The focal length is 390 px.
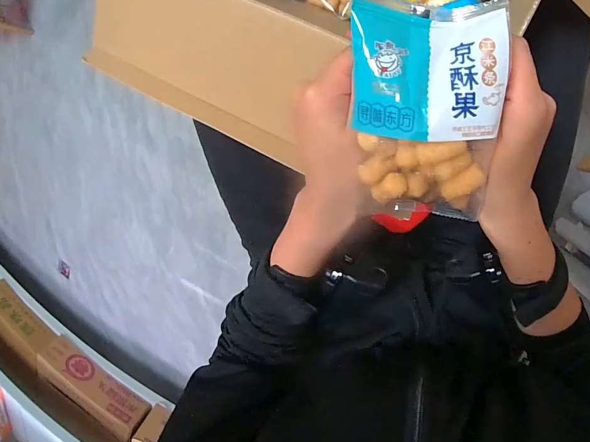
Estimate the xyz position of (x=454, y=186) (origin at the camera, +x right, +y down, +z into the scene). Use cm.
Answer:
(8.6, -1.8, 19.7)

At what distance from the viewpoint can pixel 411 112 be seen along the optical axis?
16.8 cm

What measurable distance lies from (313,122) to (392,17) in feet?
0.230

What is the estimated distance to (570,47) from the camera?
0.887 feet

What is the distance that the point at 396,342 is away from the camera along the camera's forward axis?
0.318 metres

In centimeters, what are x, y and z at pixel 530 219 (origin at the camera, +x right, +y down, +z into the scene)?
(14.9, 0.3, 21.5)

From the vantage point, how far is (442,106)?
165 millimetres

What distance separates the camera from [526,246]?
0.220 m

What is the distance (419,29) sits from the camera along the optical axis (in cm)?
16.8

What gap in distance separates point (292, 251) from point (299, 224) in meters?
0.020

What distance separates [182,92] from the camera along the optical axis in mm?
349

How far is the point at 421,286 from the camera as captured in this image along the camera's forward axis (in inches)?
12.98

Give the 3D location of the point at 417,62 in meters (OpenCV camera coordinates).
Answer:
(0.058, -0.077, 0.169)

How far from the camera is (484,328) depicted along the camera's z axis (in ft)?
0.978

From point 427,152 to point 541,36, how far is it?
194 millimetres
